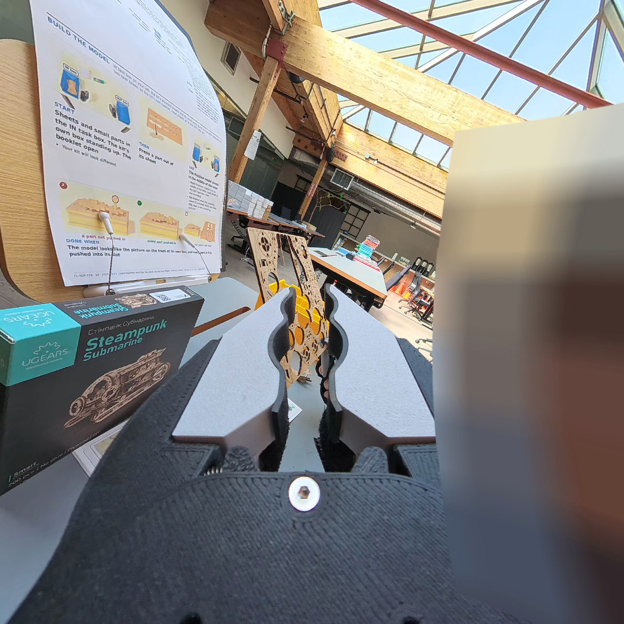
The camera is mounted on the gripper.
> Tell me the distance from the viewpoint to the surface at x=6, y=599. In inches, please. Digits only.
7.3
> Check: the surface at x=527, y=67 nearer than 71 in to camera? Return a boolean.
false
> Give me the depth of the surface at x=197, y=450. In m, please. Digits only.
0.062
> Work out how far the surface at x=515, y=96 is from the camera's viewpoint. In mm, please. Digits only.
4239
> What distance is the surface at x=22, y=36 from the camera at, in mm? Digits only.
282
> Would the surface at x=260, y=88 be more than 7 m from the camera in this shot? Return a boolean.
false
